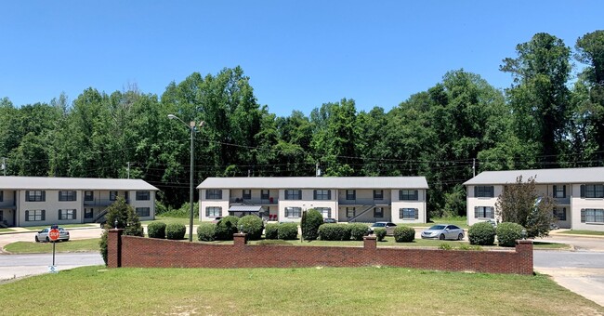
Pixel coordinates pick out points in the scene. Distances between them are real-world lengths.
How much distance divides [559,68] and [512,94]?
22.3 ft

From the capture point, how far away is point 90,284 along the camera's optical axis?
17.8 meters

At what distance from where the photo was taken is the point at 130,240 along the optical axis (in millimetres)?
24469

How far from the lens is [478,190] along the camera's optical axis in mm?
59750

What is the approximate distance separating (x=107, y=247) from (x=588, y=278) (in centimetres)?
2236

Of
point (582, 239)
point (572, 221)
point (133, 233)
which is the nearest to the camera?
point (133, 233)

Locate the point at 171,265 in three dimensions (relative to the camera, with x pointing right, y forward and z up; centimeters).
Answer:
(-631, 2373, -518)

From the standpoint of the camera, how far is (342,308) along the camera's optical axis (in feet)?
43.1

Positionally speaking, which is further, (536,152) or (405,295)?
(536,152)

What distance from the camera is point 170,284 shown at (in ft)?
57.6

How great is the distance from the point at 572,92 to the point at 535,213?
1699 inches

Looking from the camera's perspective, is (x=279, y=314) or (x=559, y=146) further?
(x=559, y=146)

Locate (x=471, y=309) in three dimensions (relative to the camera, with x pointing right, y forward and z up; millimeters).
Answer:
(4511, 13070, -4016)

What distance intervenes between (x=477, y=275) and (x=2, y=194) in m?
60.1

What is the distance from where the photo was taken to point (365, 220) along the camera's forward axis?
212 ft

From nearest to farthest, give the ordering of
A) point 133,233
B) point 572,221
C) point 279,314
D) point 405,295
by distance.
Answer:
point 279,314
point 405,295
point 133,233
point 572,221

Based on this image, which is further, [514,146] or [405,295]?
[514,146]

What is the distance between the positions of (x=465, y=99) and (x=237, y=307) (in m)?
70.4

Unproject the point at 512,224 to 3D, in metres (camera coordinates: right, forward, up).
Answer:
(14.03, 32.75, -4.43)

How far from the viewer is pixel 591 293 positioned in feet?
54.8

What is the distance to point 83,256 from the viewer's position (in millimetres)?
34312

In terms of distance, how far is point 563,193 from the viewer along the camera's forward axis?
54.5m

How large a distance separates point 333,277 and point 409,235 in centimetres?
1800
